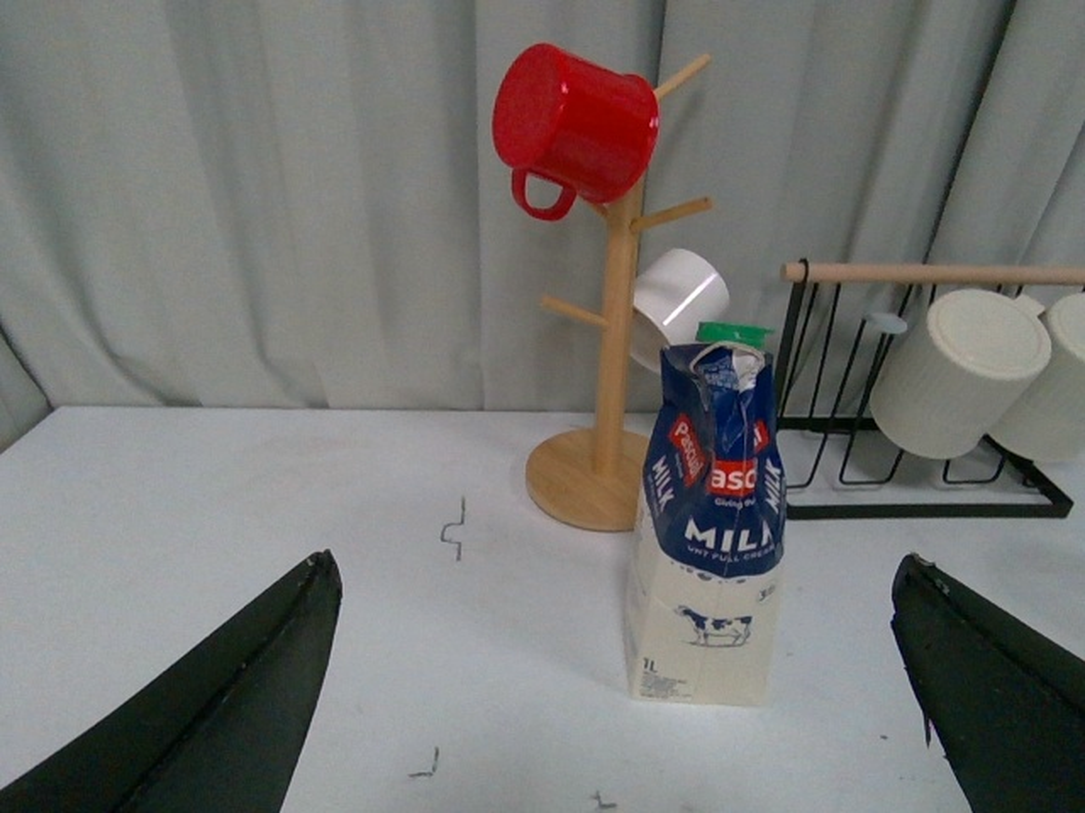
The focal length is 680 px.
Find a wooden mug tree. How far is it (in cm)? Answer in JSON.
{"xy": [585, 470], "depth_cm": 53.5}
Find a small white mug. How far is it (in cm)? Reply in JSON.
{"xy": [680, 292], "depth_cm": 47.7}
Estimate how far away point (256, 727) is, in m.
0.077
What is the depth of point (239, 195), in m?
0.504
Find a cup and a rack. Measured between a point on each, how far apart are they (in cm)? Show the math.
Cup: at (573, 122), depth ≈ 35.2 cm
Rack: at (1001, 483), depth ≈ 54.2 cm
Difference across the image ≈ 41.1 cm
Depth difference = 54.2 − 35.2 = 19.0 cm
Total distance = √(difference across the image² + depth difference²) = √(41.1² + 19.0²) = 45.3 cm
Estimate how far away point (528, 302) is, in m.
0.547
